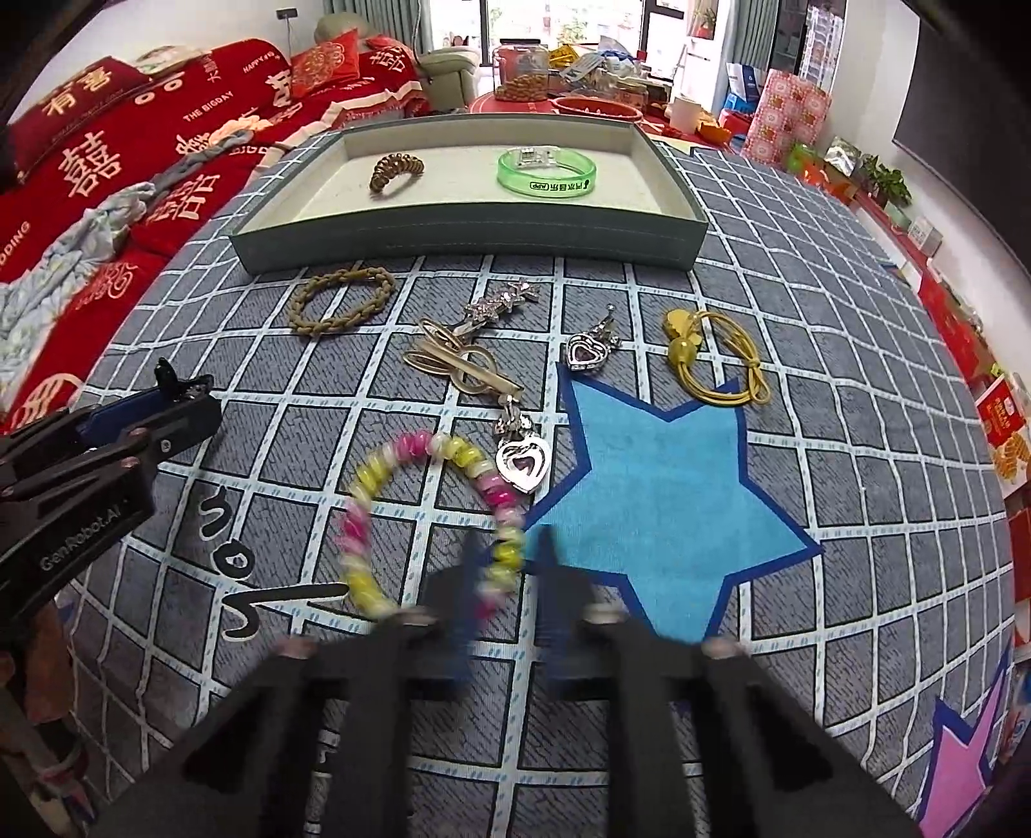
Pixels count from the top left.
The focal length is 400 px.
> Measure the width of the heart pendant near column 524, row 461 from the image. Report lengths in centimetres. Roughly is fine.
Edge to edge, the heart pendant near column 524, row 461 spans 2 cm.
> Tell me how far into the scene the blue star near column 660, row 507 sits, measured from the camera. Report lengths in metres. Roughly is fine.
In this image, the depth of the blue star near column 660, row 507 is roughly 0.13 m.
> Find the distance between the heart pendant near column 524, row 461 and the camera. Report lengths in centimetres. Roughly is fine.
In camera coordinates, the heart pendant near column 524, row 461 has a depth of 14 cm.
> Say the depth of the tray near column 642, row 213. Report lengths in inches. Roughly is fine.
The depth of the tray near column 642, row 213 is 7 in.
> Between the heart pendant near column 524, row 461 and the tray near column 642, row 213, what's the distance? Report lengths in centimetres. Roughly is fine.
The distance of the heart pendant near column 524, row 461 from the tray near column 642, row 213 is about 14 cm.
